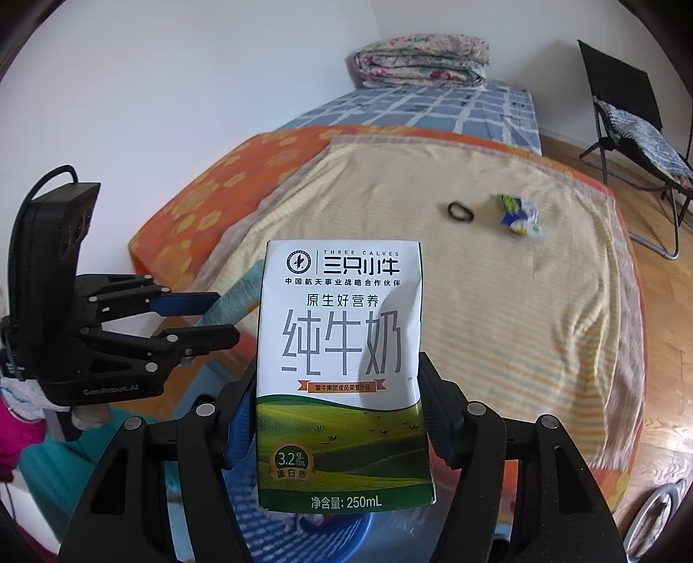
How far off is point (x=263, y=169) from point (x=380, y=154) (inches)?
12 in

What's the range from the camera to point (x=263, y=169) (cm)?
61 cm

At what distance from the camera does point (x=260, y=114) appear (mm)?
886 mm

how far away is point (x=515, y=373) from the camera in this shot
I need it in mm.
201 mm

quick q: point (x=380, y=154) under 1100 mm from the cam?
yes

